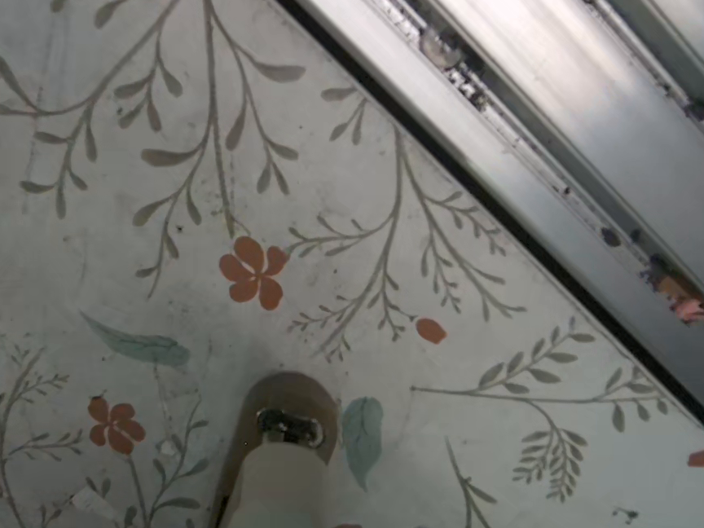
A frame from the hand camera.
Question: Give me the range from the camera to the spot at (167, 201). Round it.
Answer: The depth is 14cm.

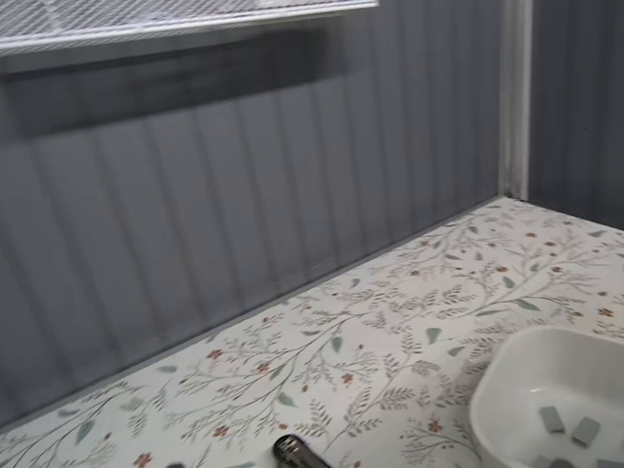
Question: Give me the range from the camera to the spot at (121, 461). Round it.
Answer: The depth is 46cm.

